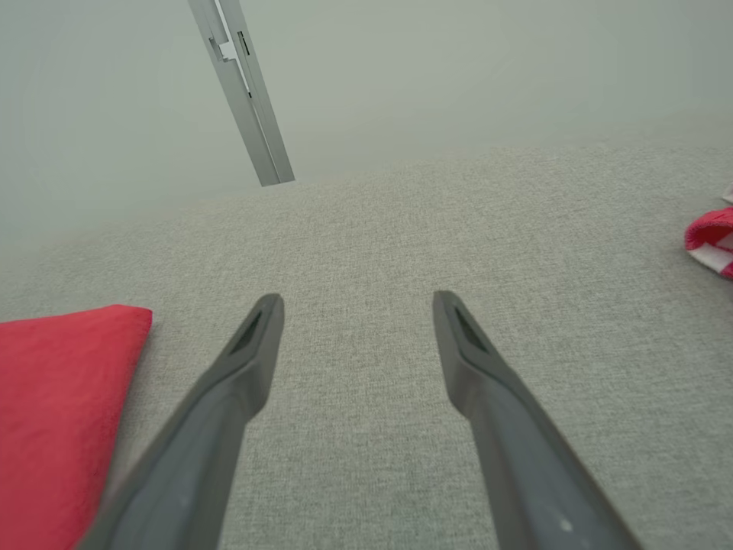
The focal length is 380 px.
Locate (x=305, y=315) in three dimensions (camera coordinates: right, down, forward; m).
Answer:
(-0.038, 0.025, 0.230)

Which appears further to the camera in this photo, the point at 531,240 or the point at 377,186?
the point at 377,186

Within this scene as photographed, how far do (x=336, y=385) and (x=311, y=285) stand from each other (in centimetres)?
8.1

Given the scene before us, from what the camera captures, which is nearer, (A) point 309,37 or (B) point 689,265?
(B) point 689,265

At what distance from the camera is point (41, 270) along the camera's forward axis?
0.355 meters

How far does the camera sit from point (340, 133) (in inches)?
26.86

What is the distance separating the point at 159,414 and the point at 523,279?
216mm

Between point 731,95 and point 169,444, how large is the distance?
0.933 meters

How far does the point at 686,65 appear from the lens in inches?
24.20

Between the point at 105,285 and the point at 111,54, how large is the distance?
52.4cm

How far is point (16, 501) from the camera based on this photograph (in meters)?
0.143

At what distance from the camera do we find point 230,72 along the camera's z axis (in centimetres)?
61.8

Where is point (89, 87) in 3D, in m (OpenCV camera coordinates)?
(-0.493, -0.335, 0.625)

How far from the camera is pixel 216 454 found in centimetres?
6.4

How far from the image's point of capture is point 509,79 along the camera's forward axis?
0.628 meters

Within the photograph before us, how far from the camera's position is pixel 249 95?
642 mm

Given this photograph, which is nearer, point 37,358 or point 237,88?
point 37,358

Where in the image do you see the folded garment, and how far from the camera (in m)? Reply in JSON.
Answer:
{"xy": [1, 428], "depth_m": 0.163}
